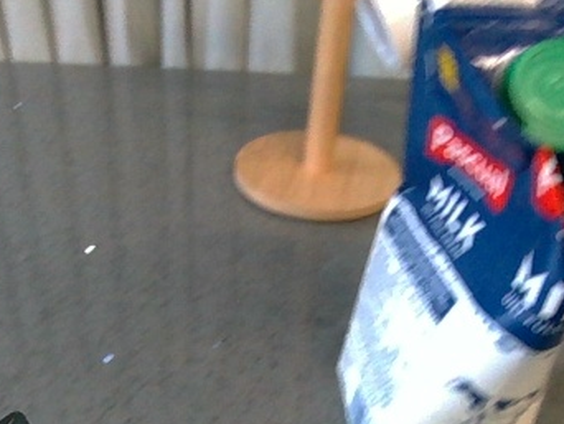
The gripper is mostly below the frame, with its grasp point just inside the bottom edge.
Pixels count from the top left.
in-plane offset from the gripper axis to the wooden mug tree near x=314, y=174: right by 0.048 m, down by 0.107 m
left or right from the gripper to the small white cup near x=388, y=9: right
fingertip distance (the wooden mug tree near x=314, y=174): 0.409 m
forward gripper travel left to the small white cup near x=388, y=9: 0.357 m
